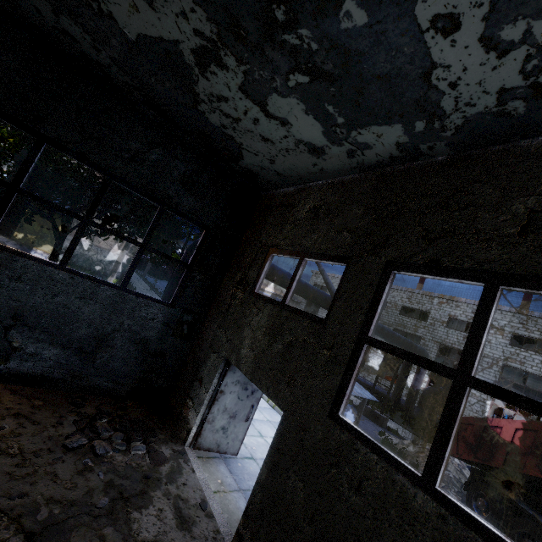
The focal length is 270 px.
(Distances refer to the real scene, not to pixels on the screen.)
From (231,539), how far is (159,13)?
816cm

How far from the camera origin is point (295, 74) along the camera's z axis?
12.8ft

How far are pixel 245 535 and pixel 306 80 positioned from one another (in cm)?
686

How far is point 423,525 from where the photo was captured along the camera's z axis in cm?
268

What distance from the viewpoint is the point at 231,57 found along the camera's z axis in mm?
4082

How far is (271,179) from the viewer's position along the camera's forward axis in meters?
7.46

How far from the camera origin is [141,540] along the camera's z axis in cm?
382

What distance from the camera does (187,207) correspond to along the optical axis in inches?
289

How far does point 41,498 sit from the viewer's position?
3.80 metres

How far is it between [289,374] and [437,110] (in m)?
4.50

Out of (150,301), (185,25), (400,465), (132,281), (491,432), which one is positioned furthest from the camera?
(132,281)

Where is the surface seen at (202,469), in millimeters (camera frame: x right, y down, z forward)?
(-1489, 4337, 5918)

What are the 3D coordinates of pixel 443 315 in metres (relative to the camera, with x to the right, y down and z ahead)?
(15.95, 4.11, 25.08)

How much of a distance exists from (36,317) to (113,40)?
18.6ft

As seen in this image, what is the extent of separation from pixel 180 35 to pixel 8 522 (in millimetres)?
6973

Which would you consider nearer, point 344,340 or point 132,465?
point 344,340

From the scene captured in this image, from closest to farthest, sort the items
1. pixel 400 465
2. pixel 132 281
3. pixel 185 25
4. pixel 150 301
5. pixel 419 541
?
pixel 419 541 → pixel 400 465 → pixel 185 25 → pixel 150 301 → pixel 132 281

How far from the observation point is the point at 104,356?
6.70m

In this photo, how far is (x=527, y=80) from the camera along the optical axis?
2812mm

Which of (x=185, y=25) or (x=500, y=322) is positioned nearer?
(x=185, y=25)

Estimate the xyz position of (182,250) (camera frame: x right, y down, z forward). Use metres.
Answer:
(-4.41, -1.03, 13.50)

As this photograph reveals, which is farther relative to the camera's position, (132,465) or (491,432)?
(491,432)

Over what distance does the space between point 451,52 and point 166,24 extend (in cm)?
389
